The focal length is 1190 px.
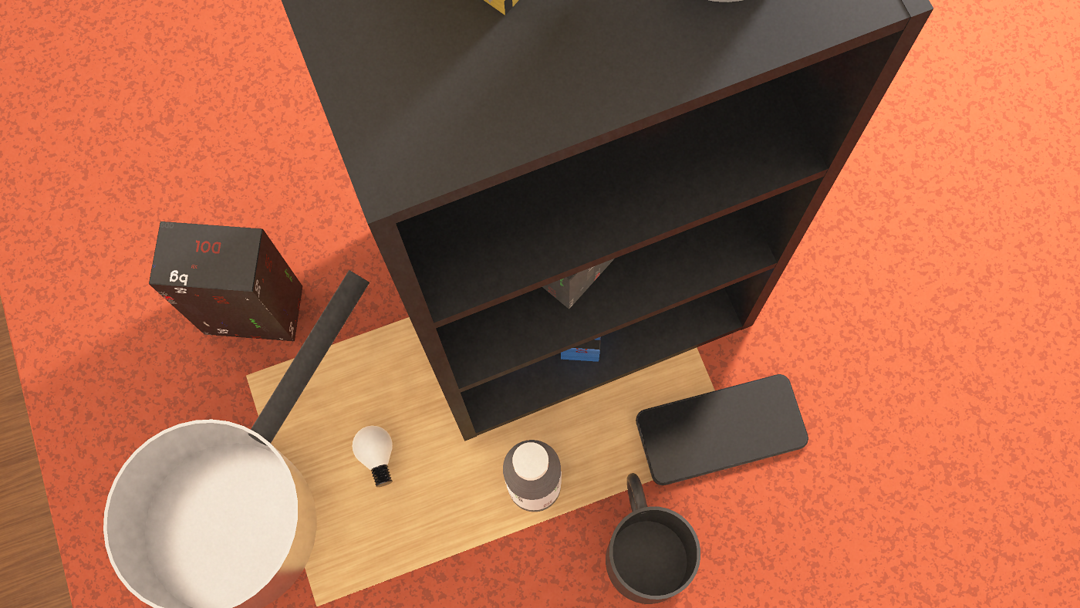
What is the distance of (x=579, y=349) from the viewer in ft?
3.653

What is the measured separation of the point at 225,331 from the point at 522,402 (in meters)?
0.299

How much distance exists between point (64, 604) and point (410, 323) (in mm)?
888

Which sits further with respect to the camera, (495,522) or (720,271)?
(495,522)

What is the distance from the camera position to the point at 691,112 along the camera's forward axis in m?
0.801

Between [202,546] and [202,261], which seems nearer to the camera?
[202,261]

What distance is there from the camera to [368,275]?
1197 millimetres

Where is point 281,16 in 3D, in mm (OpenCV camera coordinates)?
(-280, -310, 1283)

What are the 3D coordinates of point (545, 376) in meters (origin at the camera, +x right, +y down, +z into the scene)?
(0.005, 0.070, 1.149)

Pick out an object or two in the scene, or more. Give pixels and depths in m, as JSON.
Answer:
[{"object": "pot", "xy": [221, 498], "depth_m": 1.130}, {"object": "mug", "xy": [651, 551], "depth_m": 1.110}]

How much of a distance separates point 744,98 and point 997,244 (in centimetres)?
51.4

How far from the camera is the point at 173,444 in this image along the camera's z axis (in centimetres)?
109.2

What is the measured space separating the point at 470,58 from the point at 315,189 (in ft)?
2.155

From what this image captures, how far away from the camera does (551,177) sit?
0.789 m

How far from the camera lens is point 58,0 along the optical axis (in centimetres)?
129.4

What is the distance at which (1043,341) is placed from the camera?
3.823 feet

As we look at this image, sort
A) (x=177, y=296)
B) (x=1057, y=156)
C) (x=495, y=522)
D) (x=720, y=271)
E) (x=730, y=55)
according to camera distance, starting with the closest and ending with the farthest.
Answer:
(x=730, y=55) → (x=720, y=271) → (x=177, y=296) → (x=495, y=522) → (x=1057, y=156)

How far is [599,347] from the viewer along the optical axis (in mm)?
1111
